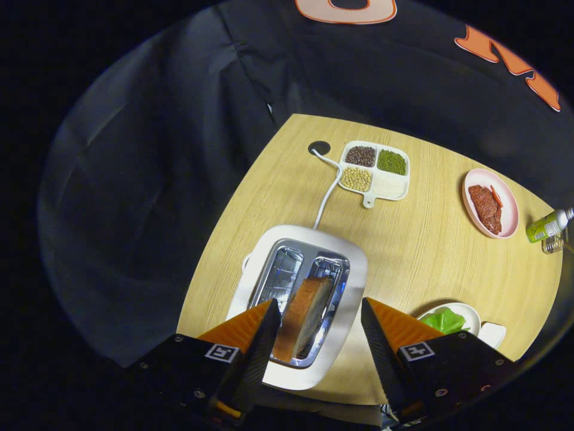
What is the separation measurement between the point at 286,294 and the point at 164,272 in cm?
74.4

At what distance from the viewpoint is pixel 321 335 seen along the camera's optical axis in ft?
0.508

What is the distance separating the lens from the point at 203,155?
2.362 ft

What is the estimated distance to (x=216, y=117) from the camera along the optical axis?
643 mm

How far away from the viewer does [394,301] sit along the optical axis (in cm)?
28.5

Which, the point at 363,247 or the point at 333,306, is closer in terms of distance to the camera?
the point at 333,306

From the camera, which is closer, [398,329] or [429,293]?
[398,329]

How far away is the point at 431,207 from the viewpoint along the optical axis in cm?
34.5

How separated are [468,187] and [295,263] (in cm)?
47.3

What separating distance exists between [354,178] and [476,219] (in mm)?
305

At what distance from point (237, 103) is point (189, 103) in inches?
7.77

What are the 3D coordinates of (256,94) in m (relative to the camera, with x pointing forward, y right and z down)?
(0.657, -0.153, -0.568)

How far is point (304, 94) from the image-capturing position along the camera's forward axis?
674 millimetres

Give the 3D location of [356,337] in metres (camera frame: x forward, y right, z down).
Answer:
(0.272, 0.115, 0.254)

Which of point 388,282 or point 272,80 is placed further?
point 272,80

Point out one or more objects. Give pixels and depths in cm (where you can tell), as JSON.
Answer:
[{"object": "pink plate", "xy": [510, 218]}, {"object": "small bottle", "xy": [549, 224]}, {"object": "white divided tray", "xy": [390, 187], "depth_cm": 37.5}, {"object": "white two-slot toaster", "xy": [353, 281], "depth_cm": 17.6}, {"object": "wooden table", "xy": [429, 251], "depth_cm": 30.6}, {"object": "white plate", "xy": [471, 314], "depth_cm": 19.6}]

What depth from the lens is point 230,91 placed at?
1.929 feet

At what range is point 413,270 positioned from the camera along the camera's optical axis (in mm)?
301
